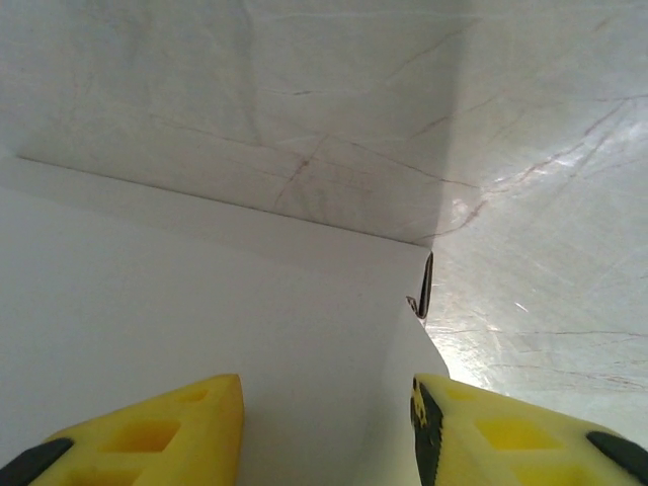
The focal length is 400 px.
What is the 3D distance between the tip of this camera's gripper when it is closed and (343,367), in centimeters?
0.9

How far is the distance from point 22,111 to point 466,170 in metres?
0.174

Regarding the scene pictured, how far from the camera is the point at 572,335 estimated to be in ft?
0.450

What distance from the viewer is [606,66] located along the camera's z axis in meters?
0.081

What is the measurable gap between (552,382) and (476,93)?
4.98 inches

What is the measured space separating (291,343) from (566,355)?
108 millimetres

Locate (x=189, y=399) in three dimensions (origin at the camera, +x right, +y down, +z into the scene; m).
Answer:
(-0.026, 0.031, 0.078)

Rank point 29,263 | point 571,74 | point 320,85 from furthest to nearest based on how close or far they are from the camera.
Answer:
point 29,263 > point 320,85 > point 571,74

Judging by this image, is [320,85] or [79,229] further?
[79,229]

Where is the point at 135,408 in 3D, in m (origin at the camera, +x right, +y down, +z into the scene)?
(-0.034, 0.031, 0.074)

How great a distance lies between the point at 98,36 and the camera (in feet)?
0.399

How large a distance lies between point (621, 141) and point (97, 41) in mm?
147

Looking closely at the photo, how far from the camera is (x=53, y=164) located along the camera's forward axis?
0.181 metres

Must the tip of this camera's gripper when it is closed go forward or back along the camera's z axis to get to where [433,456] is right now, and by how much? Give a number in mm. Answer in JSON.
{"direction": "back", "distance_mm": 17}

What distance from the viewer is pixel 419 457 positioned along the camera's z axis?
0.086 meters

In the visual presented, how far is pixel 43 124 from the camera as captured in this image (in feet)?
0.534

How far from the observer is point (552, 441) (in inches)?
2.45

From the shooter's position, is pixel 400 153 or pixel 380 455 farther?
pixel 400 153

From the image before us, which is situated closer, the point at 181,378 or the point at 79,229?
the point at 181,378

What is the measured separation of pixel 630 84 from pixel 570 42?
0.015 metres

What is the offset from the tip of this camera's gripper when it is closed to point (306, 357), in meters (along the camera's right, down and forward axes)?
(-0.005, -0.006, 0.009)

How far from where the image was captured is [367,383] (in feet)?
0.316

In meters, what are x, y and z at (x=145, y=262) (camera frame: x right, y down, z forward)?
(-0.056, 0.006, 0.128)

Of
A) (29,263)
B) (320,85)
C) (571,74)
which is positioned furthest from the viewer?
(29,263)

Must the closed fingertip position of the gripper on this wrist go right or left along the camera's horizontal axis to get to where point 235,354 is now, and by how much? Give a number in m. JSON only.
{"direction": "left", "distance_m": 0.023}

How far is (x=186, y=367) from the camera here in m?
0.102

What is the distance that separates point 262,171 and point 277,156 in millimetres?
10
